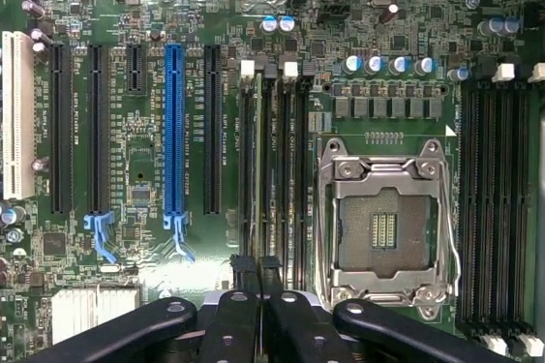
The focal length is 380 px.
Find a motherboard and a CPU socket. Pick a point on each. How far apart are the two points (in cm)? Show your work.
Motherboard: at (181, 124), depth ≈ 20.5 cm
CPU socket: at (383, 230), depth ≈ 21.1 cm
Offset across the image ≈ 12.6 cm
Depth offset = 21.1 − 20.5 = 0.6 cm
Total distance = √(offset across the image² + depth offset²) = √(12.6² + 0.6²) = 12.6 cm
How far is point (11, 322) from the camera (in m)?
0.209
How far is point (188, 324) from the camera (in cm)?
9.5
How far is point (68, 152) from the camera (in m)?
0.206
